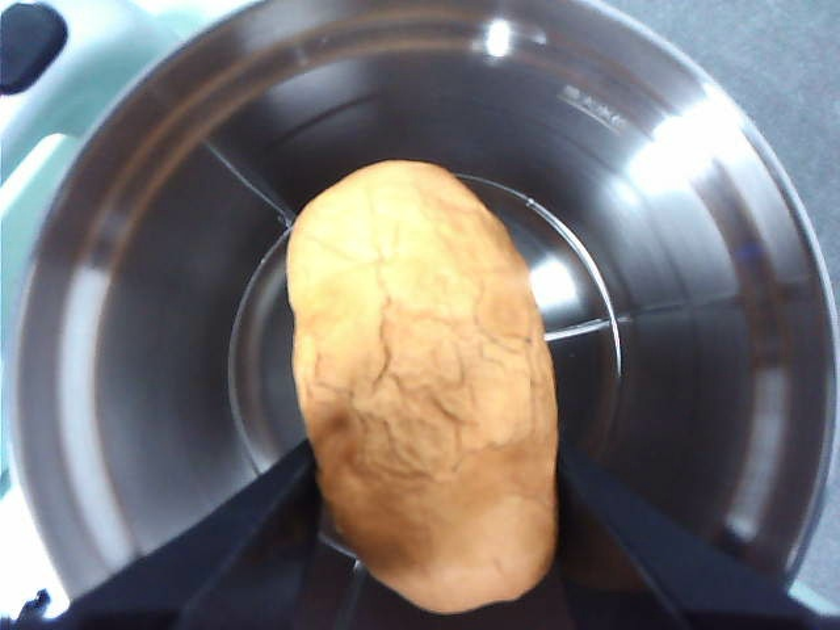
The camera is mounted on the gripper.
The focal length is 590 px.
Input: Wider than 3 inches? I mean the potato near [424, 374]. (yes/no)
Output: no
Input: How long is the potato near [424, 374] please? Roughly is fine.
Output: 8 centimetres
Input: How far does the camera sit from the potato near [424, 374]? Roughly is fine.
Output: 10 centimetres
